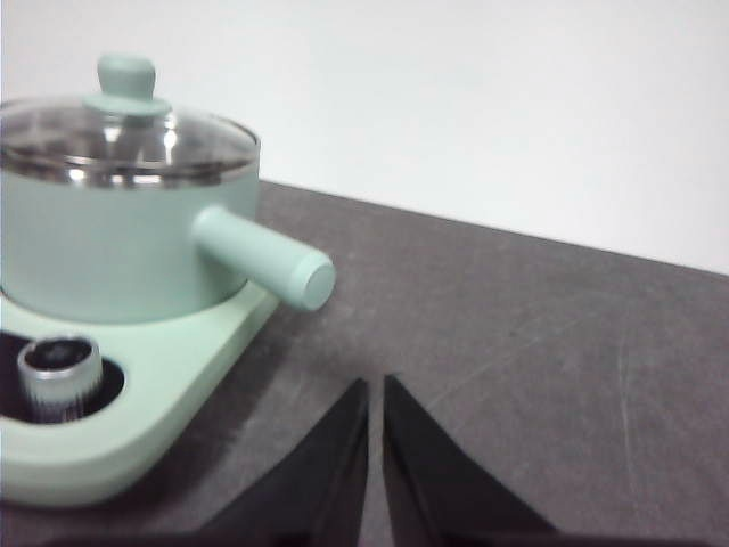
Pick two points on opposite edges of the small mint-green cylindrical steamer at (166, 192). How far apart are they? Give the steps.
Actual span ≈ 13.0 cm
Edge pixels: (166, 101), (168, 316)
Span in pixels = √((168 - 166)² + (316 - 101)²) = 215 px
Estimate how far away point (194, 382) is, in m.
0.26
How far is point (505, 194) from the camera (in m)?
0.70
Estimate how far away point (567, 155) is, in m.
0.67
